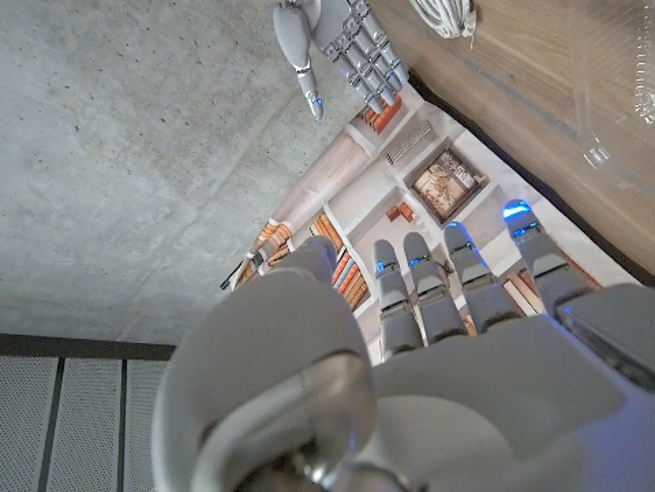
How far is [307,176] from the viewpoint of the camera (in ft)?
3.14

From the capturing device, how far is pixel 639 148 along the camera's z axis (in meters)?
0.24

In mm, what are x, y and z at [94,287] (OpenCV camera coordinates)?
(-827, 144, 1232)

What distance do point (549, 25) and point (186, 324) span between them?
5.343 ft

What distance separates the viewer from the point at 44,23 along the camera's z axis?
29.37 inches

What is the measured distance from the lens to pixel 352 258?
0.79 meters

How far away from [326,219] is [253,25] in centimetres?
48.9

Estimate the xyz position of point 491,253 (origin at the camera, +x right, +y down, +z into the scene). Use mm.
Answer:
(319, 13, 543)

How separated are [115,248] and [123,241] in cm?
3.9

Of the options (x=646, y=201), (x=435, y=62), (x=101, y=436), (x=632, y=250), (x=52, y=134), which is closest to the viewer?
(x=646, y=201)

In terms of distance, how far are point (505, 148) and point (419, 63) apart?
0.32 meters

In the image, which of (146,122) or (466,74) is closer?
(466,74)

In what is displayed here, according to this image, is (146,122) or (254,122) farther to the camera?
(254,122)

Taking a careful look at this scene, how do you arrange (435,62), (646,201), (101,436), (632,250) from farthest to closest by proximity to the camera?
1. (101,436)
2. (435,62)
3. (632,250)
4. (646,201)

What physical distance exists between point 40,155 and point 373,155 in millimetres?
853

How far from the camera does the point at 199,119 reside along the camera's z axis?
3.125 ft

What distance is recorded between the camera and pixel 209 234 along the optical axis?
1233 millimetres

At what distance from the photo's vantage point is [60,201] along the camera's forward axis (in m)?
0.99

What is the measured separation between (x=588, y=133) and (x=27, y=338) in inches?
67.98

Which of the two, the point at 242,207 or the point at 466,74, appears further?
the point at 242,207

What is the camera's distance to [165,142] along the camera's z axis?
3.174ft

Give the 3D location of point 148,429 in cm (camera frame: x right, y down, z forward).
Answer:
(-69.8, 67.6, 129.3)

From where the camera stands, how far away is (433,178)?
683 millimetres
